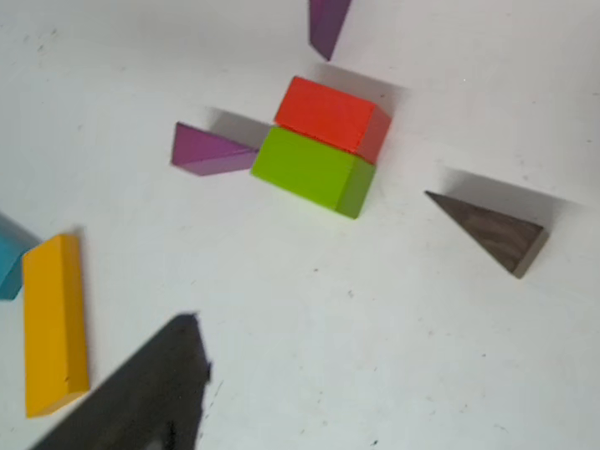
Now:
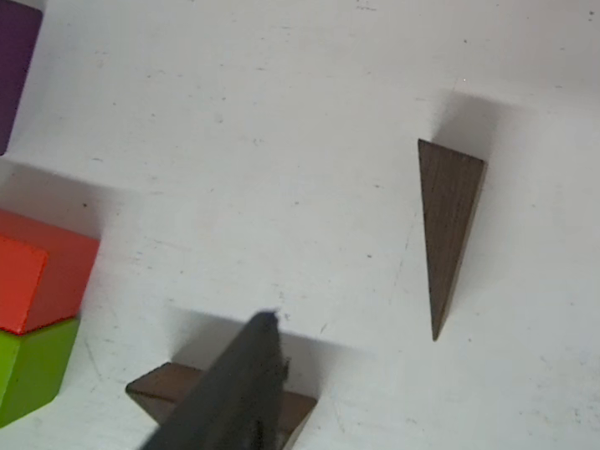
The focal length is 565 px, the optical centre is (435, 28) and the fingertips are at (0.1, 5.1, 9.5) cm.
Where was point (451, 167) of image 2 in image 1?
out of view
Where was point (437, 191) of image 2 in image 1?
out of view
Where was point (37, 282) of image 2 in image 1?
[366, 122]
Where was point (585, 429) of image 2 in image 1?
out of view
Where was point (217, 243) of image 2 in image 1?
[475, 126]
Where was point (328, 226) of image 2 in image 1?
[558, 117]
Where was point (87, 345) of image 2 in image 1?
[379, 186]
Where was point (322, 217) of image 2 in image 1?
[553, 111]
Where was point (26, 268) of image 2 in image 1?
[360, 113]
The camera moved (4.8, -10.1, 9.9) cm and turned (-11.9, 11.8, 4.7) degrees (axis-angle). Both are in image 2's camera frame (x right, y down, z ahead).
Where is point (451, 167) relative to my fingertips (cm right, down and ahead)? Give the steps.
In image 1: out of view, so can't triangulate
Depth ≈ 20.7 cm
Right of the camera ≈ 0.6 cm
Down from the camera ≈ 4.8 cm
From the fingertips = (right, down, depth) − fingertips = (0.6, 4.8, 20.7) − (0.1, 5.1, 9.5) = (0.5, -0.3, 11.2) cm
If I closed now, would that point be between the fingertips? no
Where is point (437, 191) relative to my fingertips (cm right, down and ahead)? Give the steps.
In image 1: out of view, so can't triangulate
Depth ≈ 20.7 cm
Right of the camera ≈ 0.0 cm
Down from the camera ≈ 5.6 cm
From the fingertips = (right, down, depth) − fingertips = (0.0, 5.6, 20.7) − (0.1, 5.1, 9.5) = (-0.1, 0.5, 11.2) cm
If I closed now, would that point be between the fingertips? no
